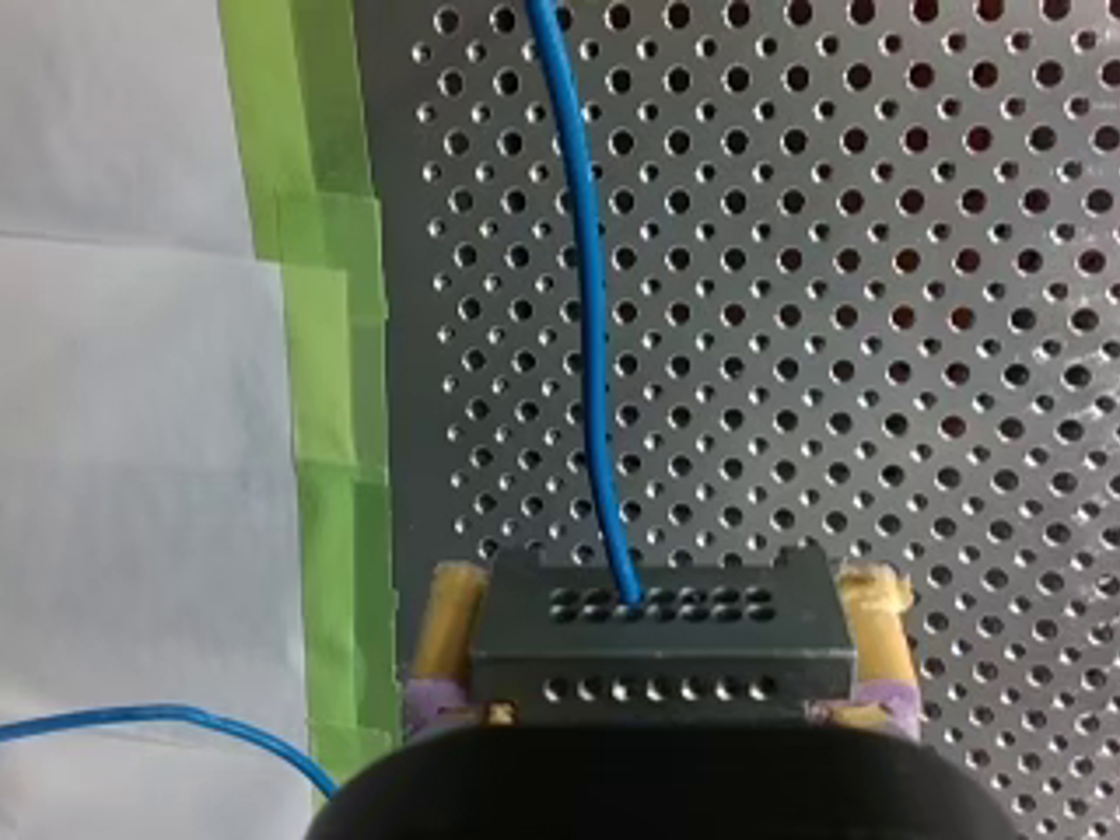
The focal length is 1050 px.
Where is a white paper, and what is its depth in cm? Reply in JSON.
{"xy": [85, 351], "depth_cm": 44.0}
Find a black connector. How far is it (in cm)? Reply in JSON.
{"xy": [666, 638], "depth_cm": 11.3}
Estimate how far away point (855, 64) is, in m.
0.349
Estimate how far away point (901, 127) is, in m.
0.352
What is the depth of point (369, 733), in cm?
47.6
